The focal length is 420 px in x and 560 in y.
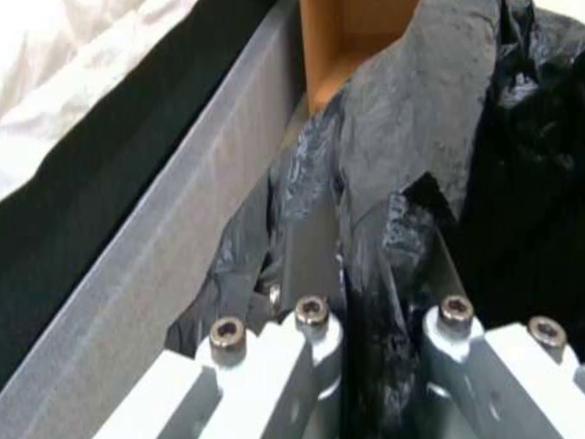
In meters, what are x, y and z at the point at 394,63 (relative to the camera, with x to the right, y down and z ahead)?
(0.034, -0.040, 0.140)

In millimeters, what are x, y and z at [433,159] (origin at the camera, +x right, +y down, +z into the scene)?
(39, -12, 113)

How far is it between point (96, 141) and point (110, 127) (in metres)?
0.025

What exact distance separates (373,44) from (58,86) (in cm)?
84.1

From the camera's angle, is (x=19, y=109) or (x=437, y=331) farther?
(x=19, y=109)

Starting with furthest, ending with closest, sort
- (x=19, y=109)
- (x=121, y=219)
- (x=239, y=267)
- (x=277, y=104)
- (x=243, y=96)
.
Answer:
(x=277, y=104), (x=243, y=96), (x=121, y=219), (x=19, y=109), (x=239, y=267)

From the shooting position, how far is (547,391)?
2.71 inches

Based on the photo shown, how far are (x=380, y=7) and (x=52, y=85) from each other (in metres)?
0.884

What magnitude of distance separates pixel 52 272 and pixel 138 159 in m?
0.149

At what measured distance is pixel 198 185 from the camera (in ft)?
1.944

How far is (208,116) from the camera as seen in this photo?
65.9cm

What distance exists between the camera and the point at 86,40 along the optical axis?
370 mm

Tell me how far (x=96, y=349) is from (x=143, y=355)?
3.08 inches

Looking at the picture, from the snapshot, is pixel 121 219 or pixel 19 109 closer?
pixel 19 109

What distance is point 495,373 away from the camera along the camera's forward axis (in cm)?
7.8

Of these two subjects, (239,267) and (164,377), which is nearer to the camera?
(164,377)

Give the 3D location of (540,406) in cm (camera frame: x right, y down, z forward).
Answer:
(4.1, 2.3, 6.6)

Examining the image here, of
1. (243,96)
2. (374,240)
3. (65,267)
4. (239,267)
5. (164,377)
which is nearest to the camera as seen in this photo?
(164,377)

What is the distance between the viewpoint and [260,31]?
0.846 m

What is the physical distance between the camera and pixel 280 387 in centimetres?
7.6

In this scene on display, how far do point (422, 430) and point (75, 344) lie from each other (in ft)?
1.330

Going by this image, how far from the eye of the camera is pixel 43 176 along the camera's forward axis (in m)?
0.400

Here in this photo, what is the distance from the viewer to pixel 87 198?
0.457 metres
